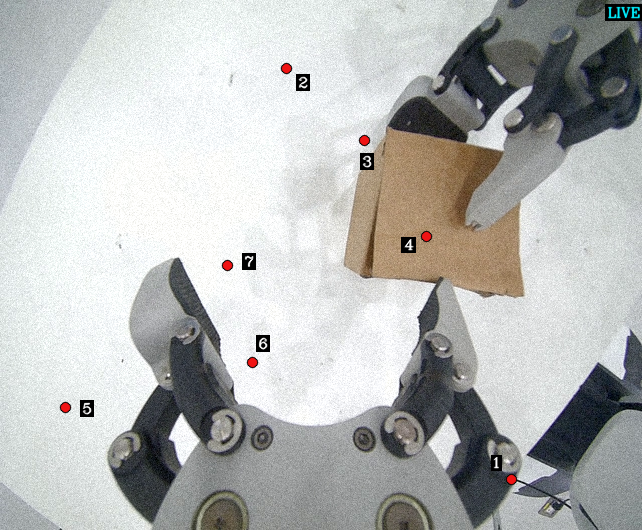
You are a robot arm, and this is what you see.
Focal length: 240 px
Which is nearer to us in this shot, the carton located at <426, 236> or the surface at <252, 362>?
the carton located at <426, 236>

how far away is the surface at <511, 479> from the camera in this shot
0.059 metres

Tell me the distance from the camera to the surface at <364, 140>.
0.203 metres

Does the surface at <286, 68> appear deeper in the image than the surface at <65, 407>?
no

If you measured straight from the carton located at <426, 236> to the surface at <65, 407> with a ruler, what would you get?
0.378 metres

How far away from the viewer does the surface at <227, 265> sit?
0.215 metres

